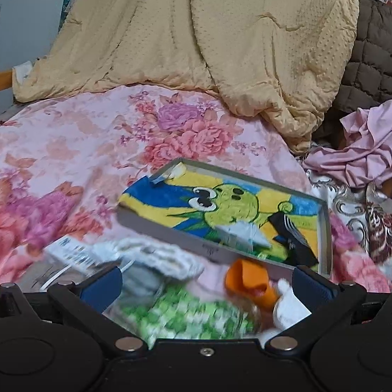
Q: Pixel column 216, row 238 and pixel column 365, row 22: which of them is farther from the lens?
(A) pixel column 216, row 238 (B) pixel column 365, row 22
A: (B)
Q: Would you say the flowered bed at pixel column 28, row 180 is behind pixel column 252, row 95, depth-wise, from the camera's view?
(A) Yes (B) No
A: (B)
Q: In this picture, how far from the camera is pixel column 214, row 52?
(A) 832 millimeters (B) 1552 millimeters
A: (A)
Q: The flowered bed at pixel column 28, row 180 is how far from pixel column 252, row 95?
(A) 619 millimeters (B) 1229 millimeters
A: (A)
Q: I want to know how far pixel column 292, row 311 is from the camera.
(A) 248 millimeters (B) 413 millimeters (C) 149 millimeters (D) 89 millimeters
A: (A)
